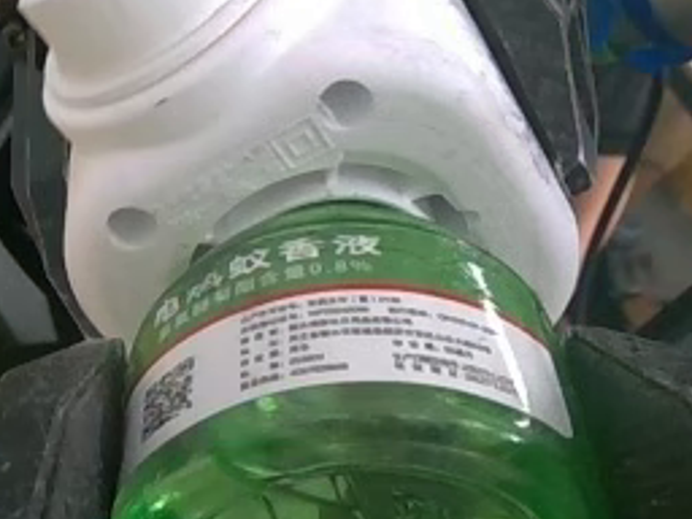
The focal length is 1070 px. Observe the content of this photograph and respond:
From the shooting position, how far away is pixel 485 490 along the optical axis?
0.082m

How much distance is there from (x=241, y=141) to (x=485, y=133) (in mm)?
25

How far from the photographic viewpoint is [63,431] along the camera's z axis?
0.251 ft

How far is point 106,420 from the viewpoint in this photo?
0.088 metres

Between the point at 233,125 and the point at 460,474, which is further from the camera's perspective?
the point at 233,125

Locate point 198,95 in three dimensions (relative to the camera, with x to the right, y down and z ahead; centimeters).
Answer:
(-1.5, -1.6, 10.6)

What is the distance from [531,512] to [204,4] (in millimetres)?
57

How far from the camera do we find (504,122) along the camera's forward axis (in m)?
0.111

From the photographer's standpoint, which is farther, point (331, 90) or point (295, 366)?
point (331, 90)

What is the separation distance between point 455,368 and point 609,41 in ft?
0.932

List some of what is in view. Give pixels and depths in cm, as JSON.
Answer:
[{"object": "heater", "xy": [263, 47], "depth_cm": 10.4}, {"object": "green liquid bottle", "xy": [355, 504], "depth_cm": 8.2}]

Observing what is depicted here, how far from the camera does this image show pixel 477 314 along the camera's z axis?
8.9 cm

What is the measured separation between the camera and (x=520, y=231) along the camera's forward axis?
0.383 ft

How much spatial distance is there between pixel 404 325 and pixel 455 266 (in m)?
0.011

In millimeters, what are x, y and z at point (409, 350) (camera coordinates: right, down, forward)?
(5, 7, 82)

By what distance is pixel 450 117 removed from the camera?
0.354 ft

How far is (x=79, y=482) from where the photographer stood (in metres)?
0.077
